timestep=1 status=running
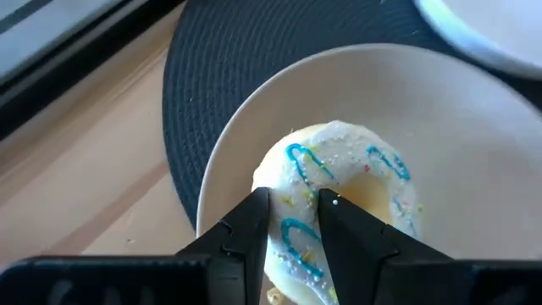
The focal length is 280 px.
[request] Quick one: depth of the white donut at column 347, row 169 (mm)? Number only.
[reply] 108
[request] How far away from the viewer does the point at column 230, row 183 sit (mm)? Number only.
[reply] 147
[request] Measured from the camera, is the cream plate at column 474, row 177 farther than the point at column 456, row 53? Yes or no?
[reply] no
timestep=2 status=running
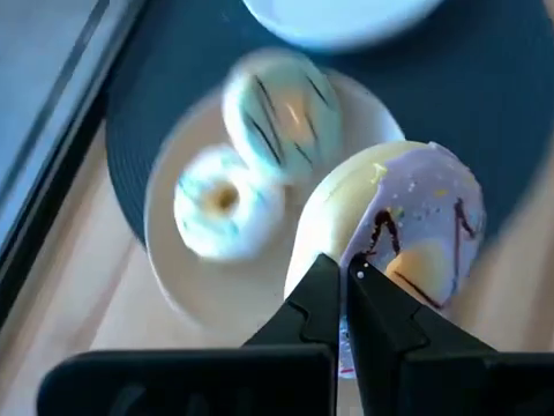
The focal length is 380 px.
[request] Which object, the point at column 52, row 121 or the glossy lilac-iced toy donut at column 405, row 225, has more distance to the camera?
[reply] point at column 52, row 121
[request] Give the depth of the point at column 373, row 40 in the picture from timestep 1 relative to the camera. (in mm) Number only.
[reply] 202
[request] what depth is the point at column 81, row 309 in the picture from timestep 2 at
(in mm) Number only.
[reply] 328
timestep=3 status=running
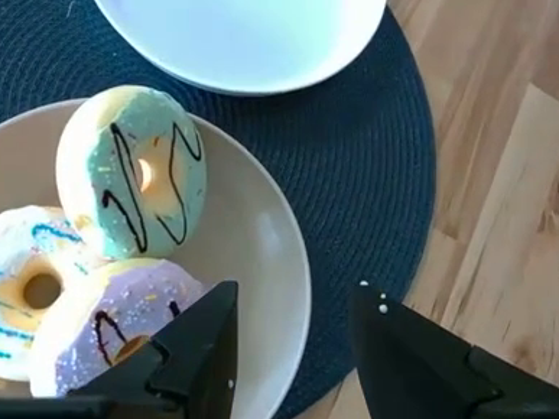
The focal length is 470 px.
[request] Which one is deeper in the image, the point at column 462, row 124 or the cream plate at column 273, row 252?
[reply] point at column 462, row 124
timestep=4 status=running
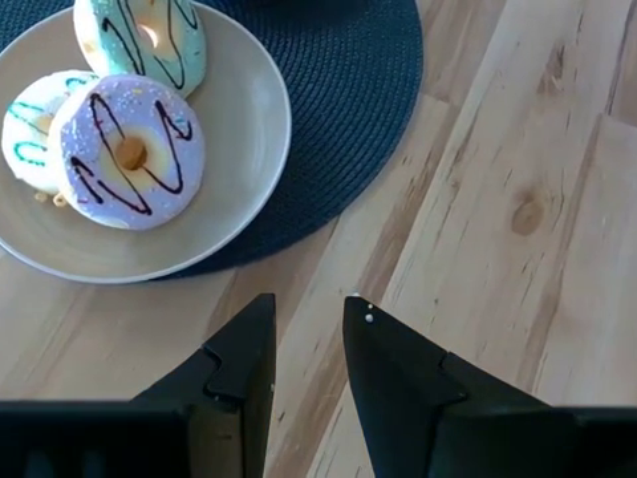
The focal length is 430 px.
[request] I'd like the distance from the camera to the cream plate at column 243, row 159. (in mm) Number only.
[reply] 274
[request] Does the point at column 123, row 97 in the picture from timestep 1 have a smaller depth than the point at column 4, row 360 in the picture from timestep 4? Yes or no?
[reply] yes
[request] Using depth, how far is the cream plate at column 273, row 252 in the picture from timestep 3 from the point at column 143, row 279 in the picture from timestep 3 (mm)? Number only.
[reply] 86
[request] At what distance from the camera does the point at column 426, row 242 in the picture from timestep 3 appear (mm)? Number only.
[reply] 311
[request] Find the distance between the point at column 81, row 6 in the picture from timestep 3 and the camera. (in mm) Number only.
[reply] 282
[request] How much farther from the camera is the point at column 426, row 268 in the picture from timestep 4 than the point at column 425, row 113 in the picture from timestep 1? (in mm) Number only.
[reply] 102
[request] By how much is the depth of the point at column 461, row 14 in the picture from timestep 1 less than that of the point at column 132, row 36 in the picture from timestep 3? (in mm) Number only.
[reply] 59
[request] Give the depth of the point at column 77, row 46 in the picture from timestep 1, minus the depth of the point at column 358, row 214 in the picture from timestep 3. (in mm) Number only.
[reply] -117
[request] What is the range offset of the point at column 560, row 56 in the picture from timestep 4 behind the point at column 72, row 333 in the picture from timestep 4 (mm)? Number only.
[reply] 101
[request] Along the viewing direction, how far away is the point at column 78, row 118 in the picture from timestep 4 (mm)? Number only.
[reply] 203
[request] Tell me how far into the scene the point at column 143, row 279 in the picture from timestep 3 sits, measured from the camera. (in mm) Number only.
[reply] 192
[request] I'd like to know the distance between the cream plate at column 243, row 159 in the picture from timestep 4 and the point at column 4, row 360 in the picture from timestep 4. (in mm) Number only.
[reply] 186
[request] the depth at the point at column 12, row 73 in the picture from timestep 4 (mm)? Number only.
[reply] 257
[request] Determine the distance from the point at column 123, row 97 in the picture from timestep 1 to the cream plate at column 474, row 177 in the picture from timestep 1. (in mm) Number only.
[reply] 233
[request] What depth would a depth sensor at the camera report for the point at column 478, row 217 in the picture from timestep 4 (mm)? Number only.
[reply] 292
